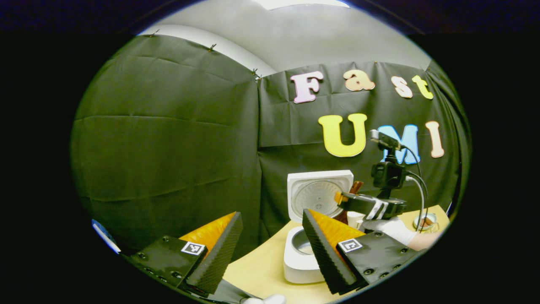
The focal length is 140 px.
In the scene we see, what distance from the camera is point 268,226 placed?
1097mm

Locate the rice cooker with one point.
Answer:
(295, 260)

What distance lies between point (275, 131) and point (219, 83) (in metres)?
0.63

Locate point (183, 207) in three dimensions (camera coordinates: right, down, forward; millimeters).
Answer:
(-466, 339, 567)

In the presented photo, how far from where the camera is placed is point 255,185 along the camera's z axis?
3.621 ft

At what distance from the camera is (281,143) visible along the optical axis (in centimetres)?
107.8

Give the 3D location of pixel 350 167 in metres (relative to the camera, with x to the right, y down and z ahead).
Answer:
(0.576, 0.120, 0.827)

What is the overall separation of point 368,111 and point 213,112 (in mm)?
1094

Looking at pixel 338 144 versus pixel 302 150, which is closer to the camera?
pixel 338 144

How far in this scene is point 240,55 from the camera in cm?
178.3

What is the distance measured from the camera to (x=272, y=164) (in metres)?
1.10

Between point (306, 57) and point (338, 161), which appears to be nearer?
point (338, 161)

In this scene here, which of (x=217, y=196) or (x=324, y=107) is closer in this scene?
(x=217, y=196)

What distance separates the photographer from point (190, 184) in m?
0.63

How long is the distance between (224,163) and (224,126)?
0.28 meters

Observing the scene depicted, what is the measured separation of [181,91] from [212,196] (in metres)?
0.74

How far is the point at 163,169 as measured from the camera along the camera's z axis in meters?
0.50

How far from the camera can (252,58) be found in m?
2.07
